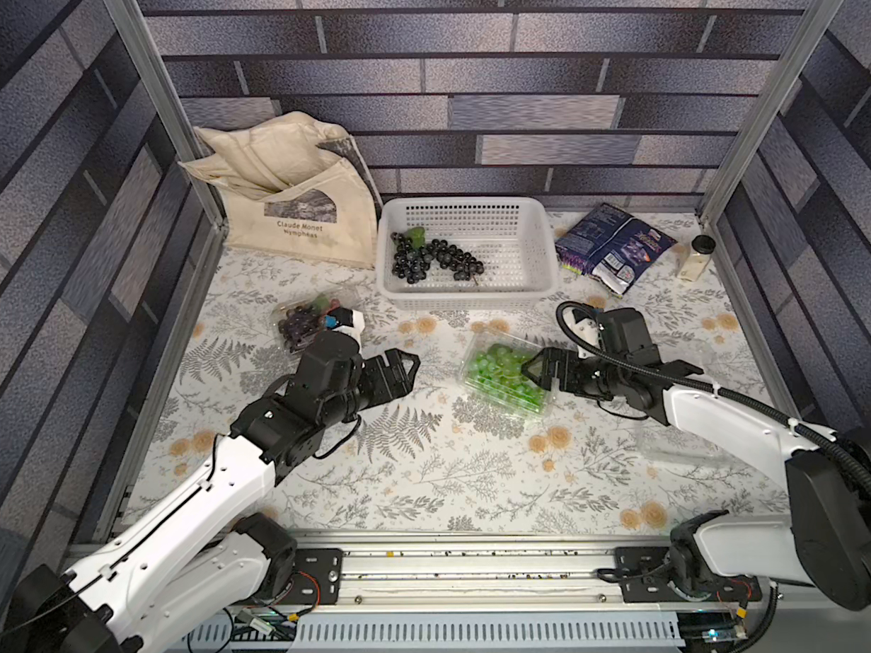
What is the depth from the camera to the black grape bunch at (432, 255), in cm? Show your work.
Edges: (391, 255), (472, 255)
Actual size ≈ 17.6 cm
Size in pixels = 472 − 391 = 81 px
Focal length ≈ 510 px
Distance = focal length × actual size ÷ size in pixels = 510 × 17.6 ÷ 81 = 110.8 cm
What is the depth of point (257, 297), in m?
1.082
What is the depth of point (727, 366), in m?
0.981
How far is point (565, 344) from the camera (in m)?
1.009
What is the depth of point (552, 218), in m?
1.229
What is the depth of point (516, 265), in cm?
113.5
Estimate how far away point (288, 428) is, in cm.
56.4
